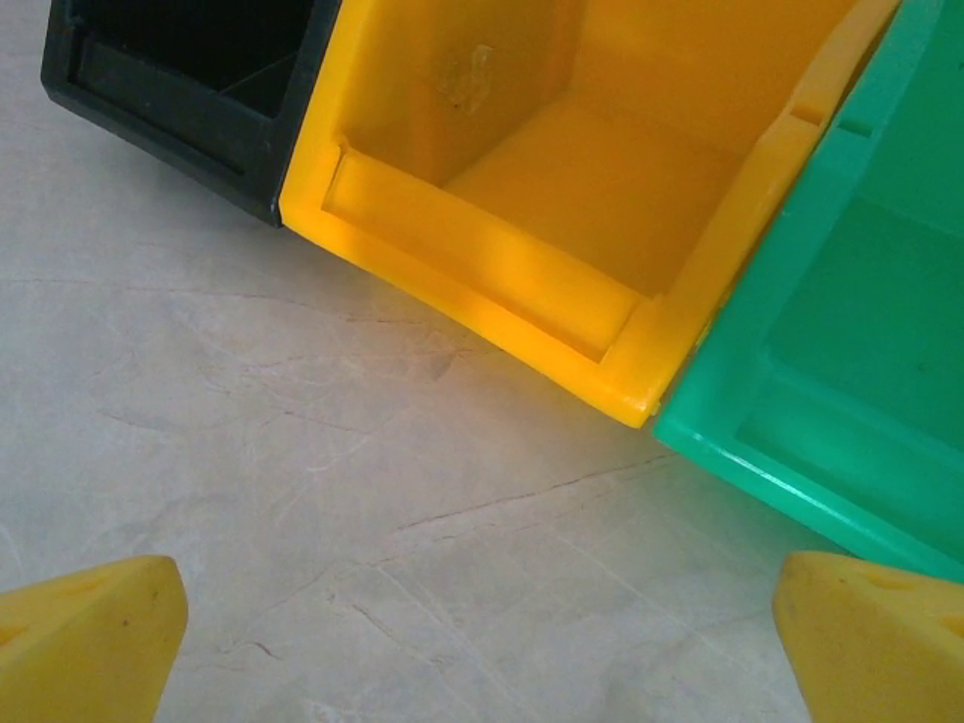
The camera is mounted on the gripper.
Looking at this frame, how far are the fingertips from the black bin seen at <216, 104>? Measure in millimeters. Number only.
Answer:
164
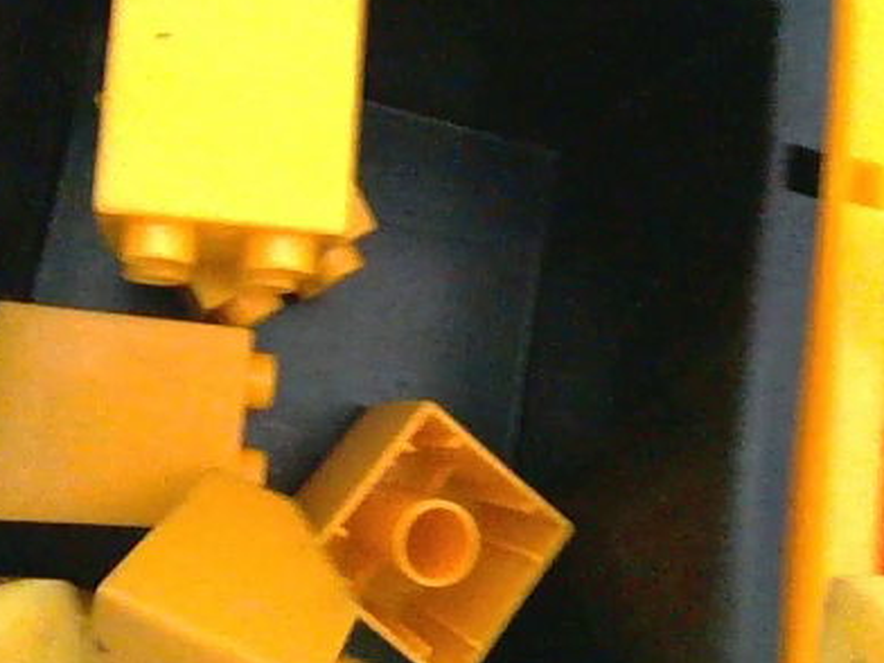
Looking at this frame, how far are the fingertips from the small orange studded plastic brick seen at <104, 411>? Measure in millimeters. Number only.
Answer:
66
